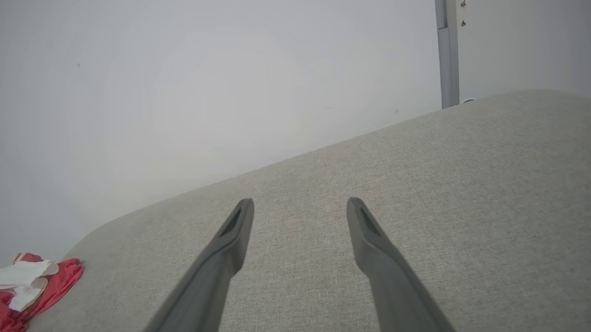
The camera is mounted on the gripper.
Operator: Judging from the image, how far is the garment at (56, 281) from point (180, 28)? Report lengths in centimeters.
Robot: About 53.7 cm, straight-line.
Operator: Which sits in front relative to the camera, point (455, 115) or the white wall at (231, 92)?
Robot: It's point (455, 115).
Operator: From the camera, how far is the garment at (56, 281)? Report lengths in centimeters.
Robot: It's about 37.8 cm away.
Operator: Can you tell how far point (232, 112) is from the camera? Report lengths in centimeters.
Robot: 57.1 cm from the camera.
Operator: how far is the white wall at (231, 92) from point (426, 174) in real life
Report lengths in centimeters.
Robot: About 45.4 cm.
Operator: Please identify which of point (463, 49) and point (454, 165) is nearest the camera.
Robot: point (454, 165)
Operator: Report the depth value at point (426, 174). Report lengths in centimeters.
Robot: 26.9 cm.
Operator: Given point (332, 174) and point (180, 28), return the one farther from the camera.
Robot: Point (180, 28) is more distant.
